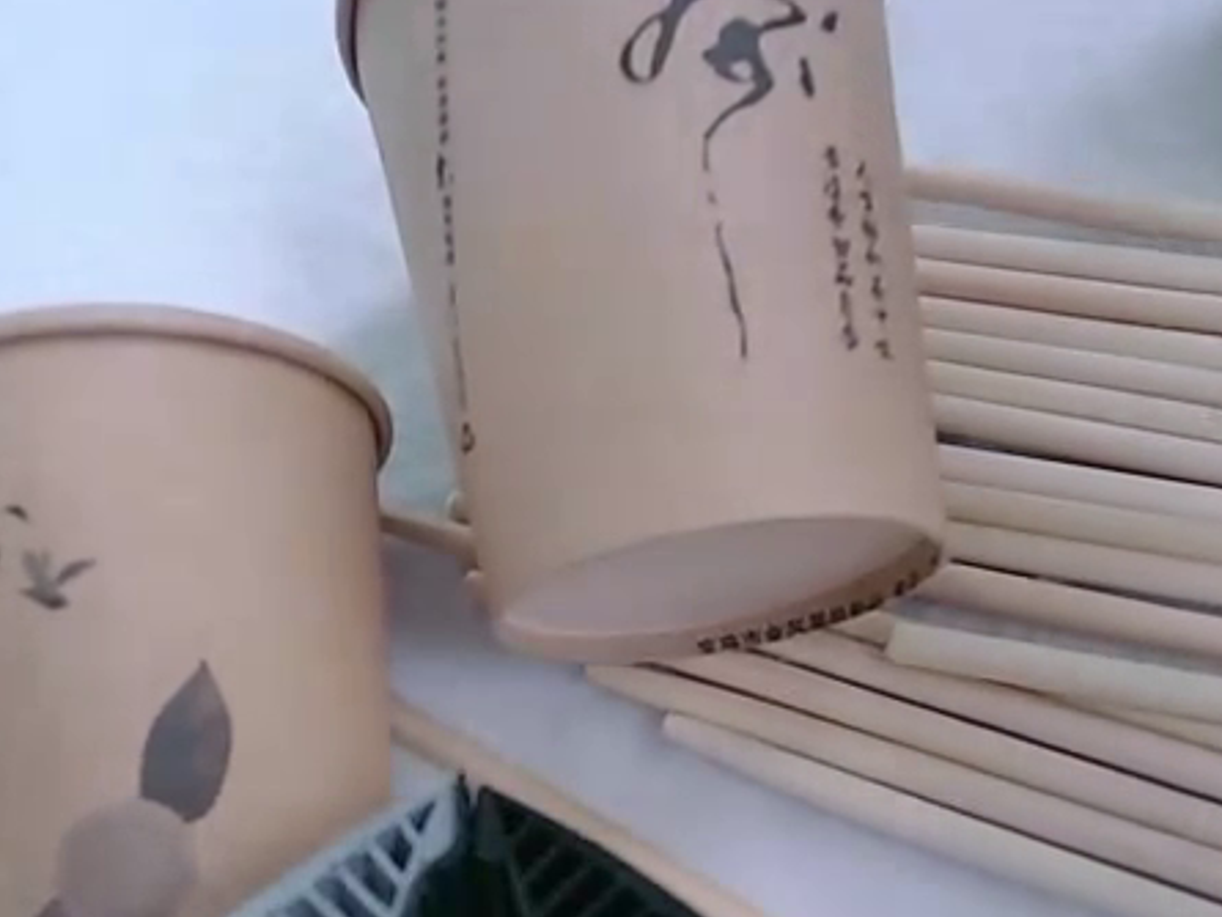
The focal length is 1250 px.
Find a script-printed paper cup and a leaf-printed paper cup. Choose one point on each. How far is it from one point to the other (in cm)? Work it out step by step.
Script-printed paper cup: pixel (682, 275), depth ≈ 11.8 cm
Leaf-printed paper cup: pixel (81, 715), depth ≈ 12.7 cm
Offset across the image ≈ 7.3 cm
Depth offset = 12.7 - 11.8 = 0.9 cm
Total distance = √(offset across the image² + depth offset²) = √(7.3² + 0.9²) = 7.4 cm
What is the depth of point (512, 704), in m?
0.164
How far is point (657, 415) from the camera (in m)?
0.117
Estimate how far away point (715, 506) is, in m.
0.116
